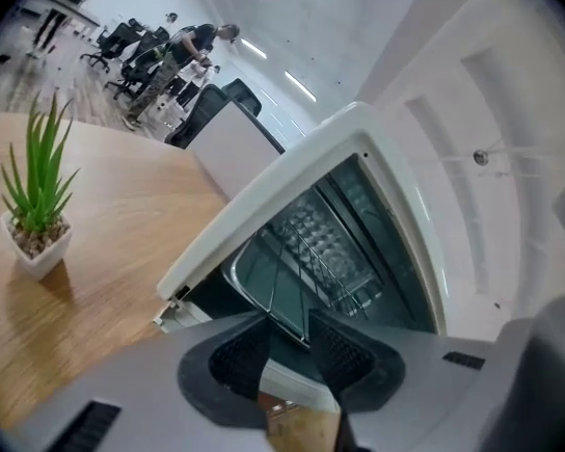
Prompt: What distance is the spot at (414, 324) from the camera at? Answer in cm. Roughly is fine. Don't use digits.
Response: twenty centimetres

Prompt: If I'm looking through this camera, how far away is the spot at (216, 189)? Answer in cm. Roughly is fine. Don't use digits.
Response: forty-nine centimetres

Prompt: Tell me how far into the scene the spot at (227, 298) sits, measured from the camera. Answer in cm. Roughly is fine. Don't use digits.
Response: seventeen centimetres

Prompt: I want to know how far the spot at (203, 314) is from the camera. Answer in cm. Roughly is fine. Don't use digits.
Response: fifteen centimetres

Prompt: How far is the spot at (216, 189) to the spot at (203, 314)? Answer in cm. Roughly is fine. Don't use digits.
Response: forty-two centimetres

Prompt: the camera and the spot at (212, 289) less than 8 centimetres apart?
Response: no

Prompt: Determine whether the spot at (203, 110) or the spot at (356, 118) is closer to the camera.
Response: the spot at (356, 118)

